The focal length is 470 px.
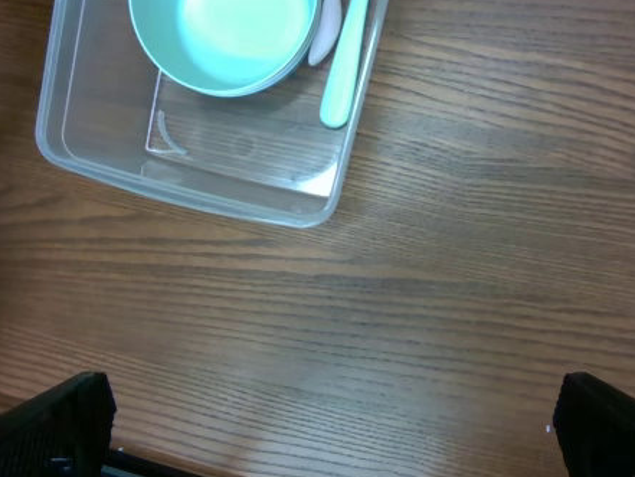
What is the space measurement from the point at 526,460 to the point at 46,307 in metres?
0.400

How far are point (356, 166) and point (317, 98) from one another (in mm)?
57

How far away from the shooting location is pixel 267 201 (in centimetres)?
35.5

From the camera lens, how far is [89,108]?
1.003 feet

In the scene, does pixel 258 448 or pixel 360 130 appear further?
pixel 258 448

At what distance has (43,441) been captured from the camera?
0.246ft

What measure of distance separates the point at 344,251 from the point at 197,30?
19.1cm

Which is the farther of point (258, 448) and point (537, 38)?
point (258, 448)

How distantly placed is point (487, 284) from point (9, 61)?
41.9 cm

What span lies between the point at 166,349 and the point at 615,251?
34.4 centimetres

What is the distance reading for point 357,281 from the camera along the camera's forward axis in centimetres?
34.9

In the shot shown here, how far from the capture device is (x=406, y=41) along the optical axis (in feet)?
1.067

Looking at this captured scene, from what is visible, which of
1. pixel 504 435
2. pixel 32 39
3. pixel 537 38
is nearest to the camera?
pixel 537 38

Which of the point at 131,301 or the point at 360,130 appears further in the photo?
the point at 131,301

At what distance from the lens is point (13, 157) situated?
1.286 feet

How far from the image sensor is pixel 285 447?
373 mm

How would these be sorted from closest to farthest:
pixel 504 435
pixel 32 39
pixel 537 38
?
pixel 537 38, pixel 504 435, pixel 32 39

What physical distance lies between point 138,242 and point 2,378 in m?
0.183

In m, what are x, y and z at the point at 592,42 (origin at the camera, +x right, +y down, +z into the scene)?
(0.184, -0.131, 0.303)

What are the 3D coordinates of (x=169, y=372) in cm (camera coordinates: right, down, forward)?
(-12.1, 10.9, 38.5)

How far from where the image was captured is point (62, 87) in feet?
0.916

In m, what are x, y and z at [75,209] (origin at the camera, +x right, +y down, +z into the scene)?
(-0.198, -0.024, 0.386)

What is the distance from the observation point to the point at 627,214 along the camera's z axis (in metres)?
0.310
